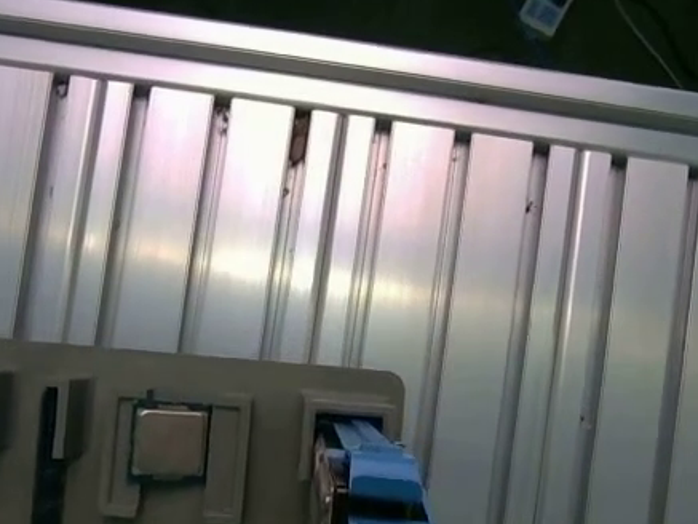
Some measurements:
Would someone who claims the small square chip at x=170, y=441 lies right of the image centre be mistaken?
yes

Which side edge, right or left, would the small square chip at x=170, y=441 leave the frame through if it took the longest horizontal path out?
right

